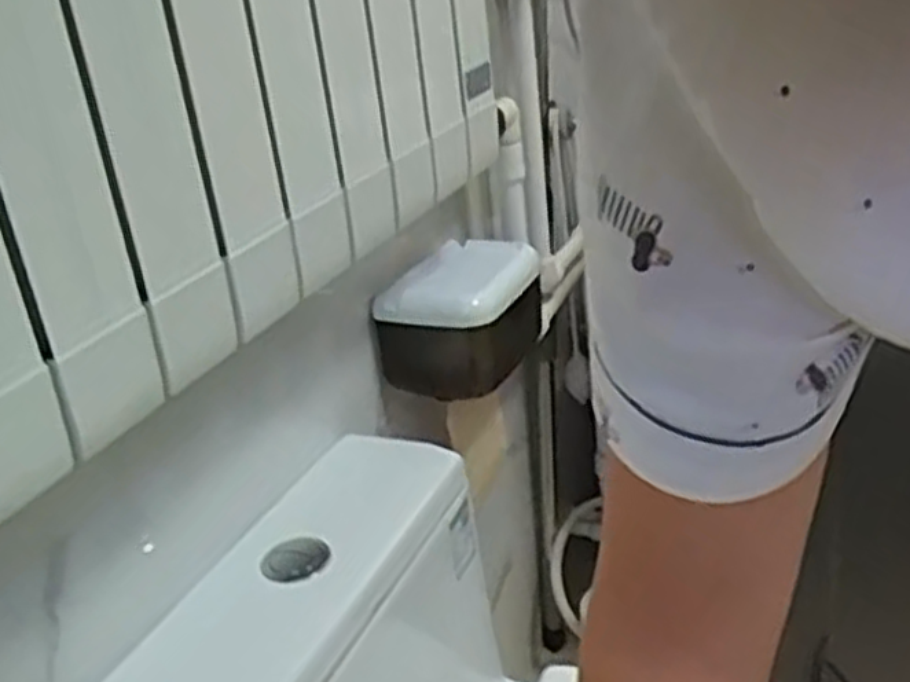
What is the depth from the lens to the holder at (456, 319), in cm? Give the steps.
Edges: (372, 317), (541, 317)
Real size parallel to the image plane ≈ 18.1 cm
Size in pixels = 541 - 372 = 169 px
Focal length ≈ 970 px
Distance = focal length × real size / size in pixels = 970 × 18.1 / 169 = 103.9 cm
